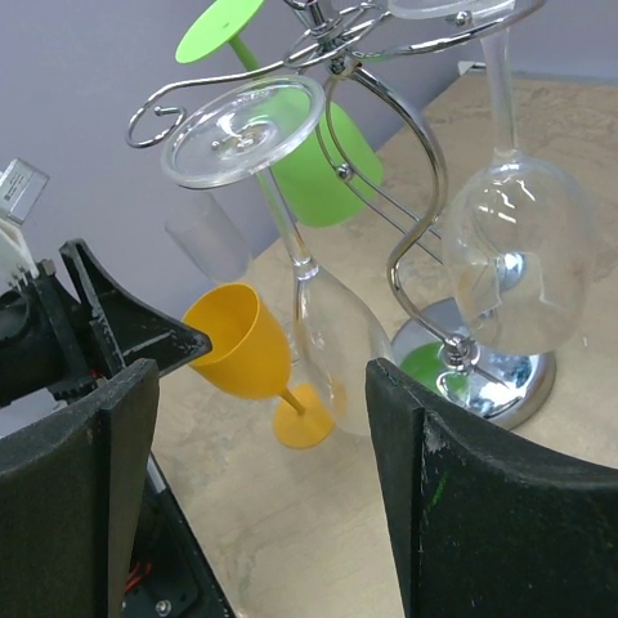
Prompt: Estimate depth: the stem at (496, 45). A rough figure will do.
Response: 18 centimeters

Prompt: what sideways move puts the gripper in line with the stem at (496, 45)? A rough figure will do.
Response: right: 9 centimeters

